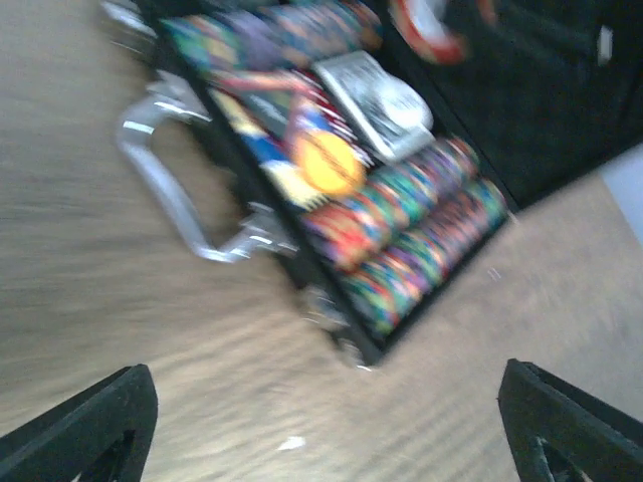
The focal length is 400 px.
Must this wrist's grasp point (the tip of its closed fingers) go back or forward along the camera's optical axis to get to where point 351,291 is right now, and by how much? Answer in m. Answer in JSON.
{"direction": "forward", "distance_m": 0.132}

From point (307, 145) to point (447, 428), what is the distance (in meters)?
0.217

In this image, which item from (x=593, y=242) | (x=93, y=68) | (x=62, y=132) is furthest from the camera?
(x=593, y=242)

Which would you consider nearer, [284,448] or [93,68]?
[284,448]

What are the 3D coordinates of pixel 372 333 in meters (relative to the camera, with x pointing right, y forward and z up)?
(0.027, 0.224, -0.051)

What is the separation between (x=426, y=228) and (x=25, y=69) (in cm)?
26.4

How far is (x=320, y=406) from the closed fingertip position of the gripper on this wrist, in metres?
0.151

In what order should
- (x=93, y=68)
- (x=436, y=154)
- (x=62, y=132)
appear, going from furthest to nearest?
(x=436, y=154)
(x=93, y=68)
(x=62, y=132)

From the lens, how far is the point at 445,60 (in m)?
0.325

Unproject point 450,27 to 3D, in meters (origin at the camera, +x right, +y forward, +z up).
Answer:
(0.101, 0.315, 0.175)

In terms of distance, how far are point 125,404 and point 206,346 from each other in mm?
134

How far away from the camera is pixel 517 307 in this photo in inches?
14.08

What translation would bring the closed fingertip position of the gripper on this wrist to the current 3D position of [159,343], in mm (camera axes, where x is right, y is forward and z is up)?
(-87, 107, -17)

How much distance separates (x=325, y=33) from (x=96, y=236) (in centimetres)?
22.1

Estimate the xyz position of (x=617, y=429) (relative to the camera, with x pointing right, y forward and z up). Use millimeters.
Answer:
(45, 61, -29)

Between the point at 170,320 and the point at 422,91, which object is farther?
the point at 422,91

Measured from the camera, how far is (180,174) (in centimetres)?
24.2

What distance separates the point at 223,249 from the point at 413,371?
15.5 centimetres

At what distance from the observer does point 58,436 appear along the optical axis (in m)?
0.063

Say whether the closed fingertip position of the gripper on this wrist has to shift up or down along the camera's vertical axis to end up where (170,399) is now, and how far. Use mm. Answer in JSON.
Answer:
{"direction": "down", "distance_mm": 43}

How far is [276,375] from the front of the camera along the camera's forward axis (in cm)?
22.7

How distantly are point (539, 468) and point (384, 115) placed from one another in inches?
10.66

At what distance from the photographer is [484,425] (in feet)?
0.946

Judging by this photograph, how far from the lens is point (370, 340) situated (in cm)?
22.2

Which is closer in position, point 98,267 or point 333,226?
point 98,267

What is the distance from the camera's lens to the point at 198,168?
0.249 meters

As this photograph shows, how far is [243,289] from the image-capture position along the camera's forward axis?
0.774 ft
